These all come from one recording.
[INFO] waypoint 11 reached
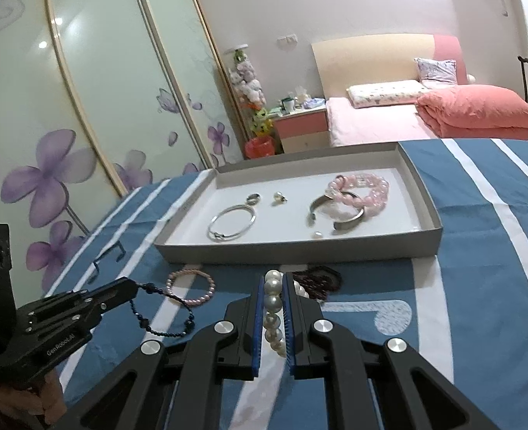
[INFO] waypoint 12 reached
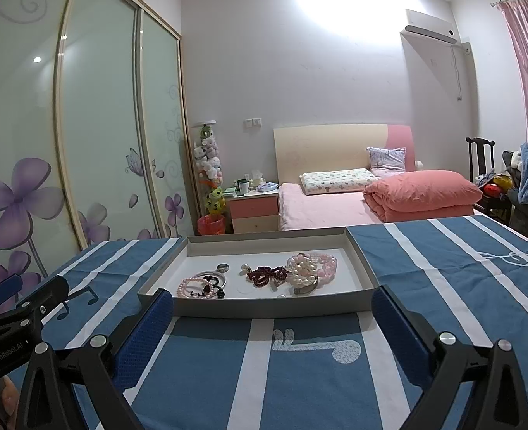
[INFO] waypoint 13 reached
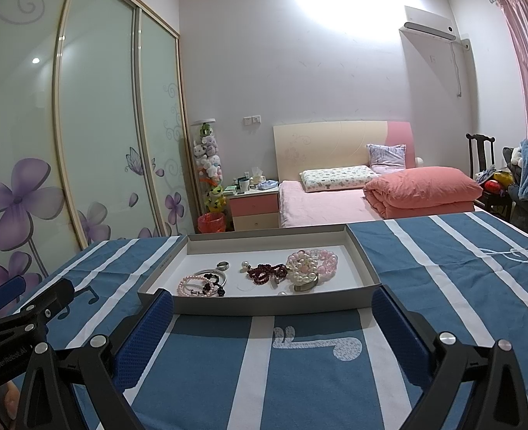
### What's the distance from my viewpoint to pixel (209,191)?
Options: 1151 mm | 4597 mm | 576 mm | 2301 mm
2301 mm

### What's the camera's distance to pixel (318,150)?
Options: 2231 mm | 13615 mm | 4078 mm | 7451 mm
2231 mm

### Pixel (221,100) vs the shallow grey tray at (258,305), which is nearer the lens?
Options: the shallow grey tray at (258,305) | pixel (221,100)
the shallow grey tray at (258,305)

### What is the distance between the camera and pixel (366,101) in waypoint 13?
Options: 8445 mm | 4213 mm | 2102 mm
2102 mm

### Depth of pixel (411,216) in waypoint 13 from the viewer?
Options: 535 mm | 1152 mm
1152 mm

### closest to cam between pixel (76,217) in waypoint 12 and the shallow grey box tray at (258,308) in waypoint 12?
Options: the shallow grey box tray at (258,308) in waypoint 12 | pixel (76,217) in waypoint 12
the shallow grey box tray at (258,308) in waypoint 12

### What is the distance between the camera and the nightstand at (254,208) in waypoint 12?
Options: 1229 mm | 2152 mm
2152 mm

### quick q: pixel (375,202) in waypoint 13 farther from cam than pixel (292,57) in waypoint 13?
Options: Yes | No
No

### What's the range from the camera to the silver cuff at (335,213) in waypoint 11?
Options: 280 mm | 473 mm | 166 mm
280 mm

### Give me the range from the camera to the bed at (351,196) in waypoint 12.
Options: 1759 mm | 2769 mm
1759 mm

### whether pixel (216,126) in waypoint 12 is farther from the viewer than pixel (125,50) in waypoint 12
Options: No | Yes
Yes

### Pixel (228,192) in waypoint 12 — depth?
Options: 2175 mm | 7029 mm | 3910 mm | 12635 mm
2175 mm

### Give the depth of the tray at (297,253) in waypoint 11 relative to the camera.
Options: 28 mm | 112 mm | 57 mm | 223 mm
223 mm

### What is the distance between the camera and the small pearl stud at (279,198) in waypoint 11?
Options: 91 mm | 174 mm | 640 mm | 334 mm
334 mm

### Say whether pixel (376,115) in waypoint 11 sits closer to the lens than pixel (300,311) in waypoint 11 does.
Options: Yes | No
No

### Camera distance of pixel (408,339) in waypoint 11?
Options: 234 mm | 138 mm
138 mm

